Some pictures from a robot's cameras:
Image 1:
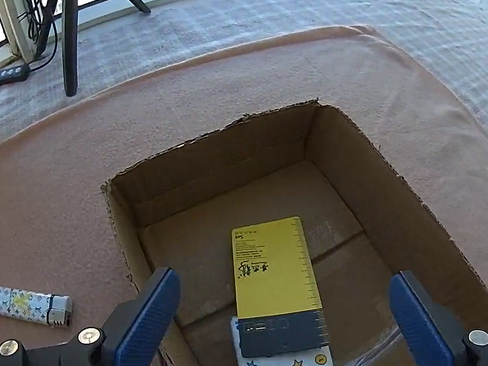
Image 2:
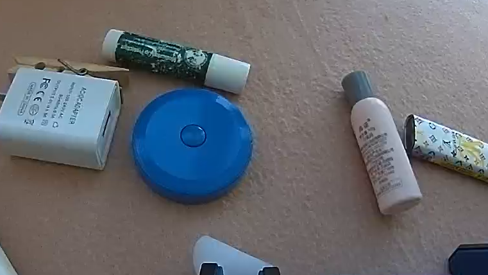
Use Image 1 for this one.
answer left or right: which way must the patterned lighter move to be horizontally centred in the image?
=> right
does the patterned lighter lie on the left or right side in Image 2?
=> right
